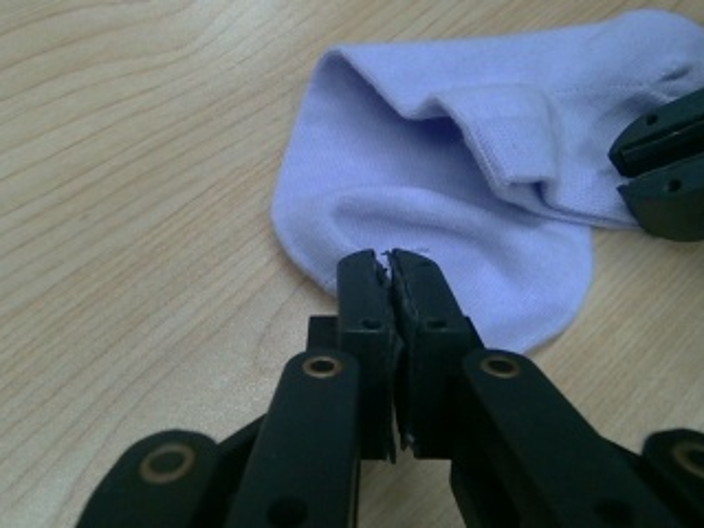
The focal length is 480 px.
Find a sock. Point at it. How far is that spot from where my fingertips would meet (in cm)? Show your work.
Where the fingertips would meet: at (377, 291), depth ≈ 11.2 cm
Sock: at (445, 163), depth ≈ 12.4 cm
Forward = object depth − fingertip depth = 12.4 − 11.2 = 1.2 cm
Right of the fingertips ≈ 1.9 cm
Down from the fingertips ≈ -3.2 cm
Distance = √(forward² + right² + down²) = √(1.2² + 1.9² + (-3.2)²) = 3.9 cm
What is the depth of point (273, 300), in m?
0.112
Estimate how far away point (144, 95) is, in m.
0.135
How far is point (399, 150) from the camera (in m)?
0.125
